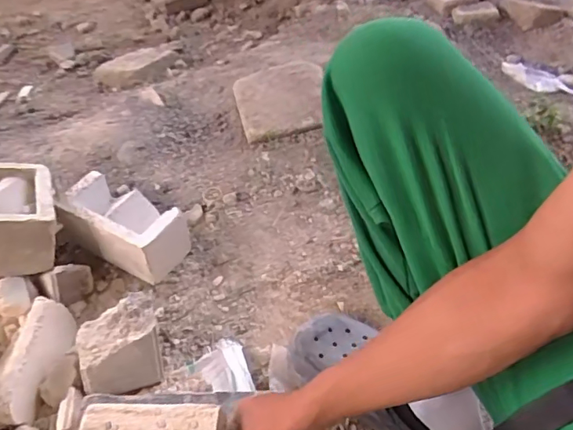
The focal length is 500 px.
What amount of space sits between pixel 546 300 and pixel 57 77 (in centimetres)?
165.4

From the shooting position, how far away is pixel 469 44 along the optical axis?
1.203m

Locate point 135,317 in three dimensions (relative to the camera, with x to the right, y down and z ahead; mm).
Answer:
(-207, 140, 689)

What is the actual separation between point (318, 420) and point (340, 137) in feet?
0.856

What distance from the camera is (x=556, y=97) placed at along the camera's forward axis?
105.3 centimetres

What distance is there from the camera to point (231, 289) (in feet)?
2.693

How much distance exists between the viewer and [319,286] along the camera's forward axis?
0.804 m

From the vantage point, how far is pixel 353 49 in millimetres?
439

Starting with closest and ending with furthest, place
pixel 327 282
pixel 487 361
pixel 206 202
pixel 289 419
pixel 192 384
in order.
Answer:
pixel 487 361, pixel 289 419, pixel 192 384, pixel 327 282, pixel 206 202

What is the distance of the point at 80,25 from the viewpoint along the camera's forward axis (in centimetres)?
189.1

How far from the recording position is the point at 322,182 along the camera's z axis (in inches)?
37.37

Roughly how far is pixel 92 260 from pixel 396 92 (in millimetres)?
647

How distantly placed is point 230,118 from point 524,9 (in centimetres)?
77.6

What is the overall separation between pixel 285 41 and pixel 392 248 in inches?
39.65

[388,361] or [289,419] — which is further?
[289,419]

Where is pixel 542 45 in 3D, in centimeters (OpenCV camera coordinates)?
(60.5, -40.0, 118.9)

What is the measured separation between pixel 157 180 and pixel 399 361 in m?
0.695

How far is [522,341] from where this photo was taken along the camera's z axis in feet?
1.196

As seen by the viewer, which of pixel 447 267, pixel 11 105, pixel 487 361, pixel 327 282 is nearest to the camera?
pixel 487 361

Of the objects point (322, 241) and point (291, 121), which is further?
point (291, 121)

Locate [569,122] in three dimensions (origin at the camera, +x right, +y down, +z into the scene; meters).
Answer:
(0.552, -0.180, 0.979)

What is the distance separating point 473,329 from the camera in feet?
1.247
